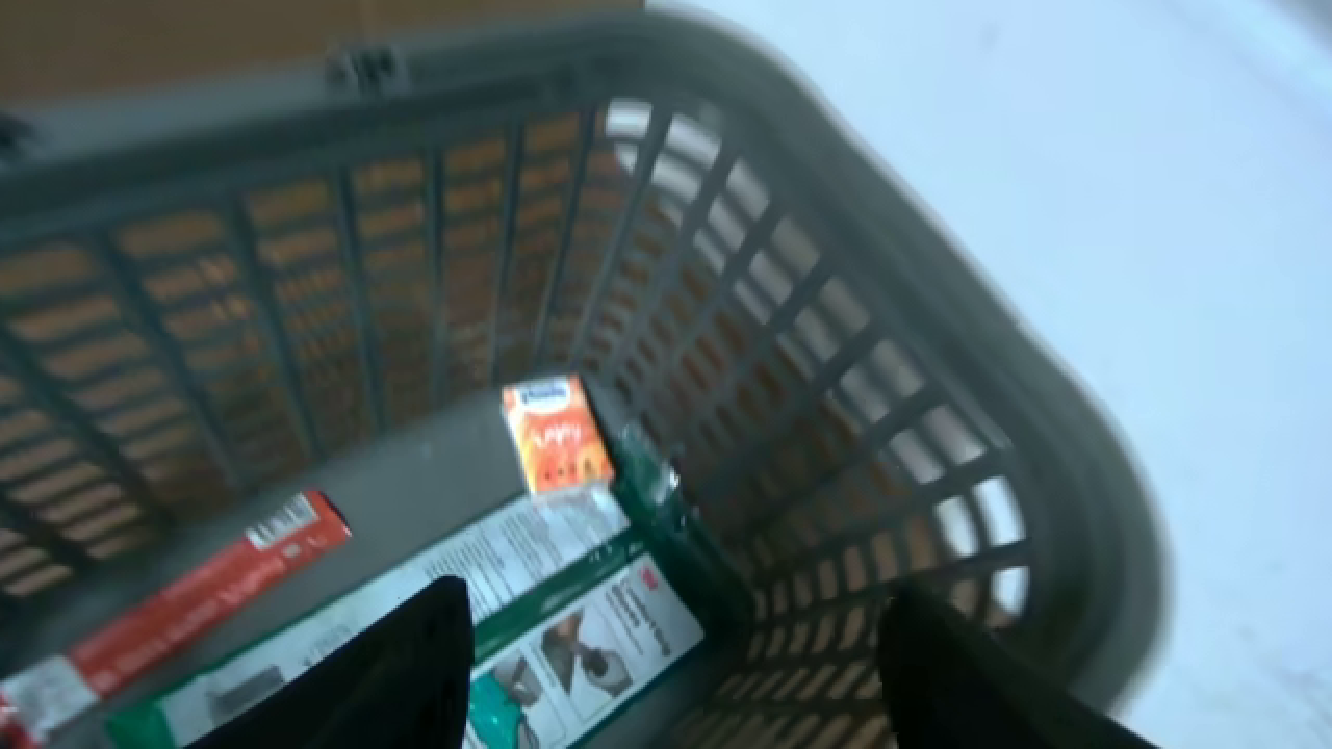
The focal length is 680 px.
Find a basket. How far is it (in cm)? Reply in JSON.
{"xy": [916, 336], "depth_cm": 27.1}
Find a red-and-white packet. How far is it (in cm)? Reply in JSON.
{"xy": [198, 606], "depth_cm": 33.2}
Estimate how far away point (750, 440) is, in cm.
37.3
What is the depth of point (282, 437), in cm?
33.7
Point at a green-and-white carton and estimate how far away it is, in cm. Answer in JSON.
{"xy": [573, 627], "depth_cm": 37.8}
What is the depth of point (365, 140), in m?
0.231
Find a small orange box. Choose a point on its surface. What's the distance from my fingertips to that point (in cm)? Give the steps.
Where the fingertips would meet: pixel (665, 614), depth ≈ 9.5 cm
Small orange box: pixel (556, 435), depth ≈ 40.9 cm
Ahead = object depth - fingertip depth = 40.9 - 9.5 = 31.4 cm
Right of the fingertips ≈ -6.9 cm
Down from the fingertips ≈ 0.3 cm
Total distance = sqrt(ahead^2 + right^2 + down^2) = sqrt(31.4^2 + (-6.9)^2 + 0.3^2) = 32.2 cm
